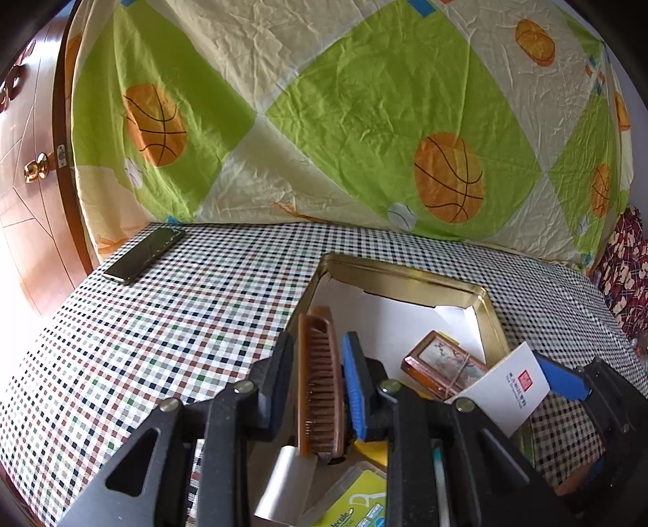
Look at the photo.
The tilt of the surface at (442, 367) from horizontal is 7°.
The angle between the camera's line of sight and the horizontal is 33°.
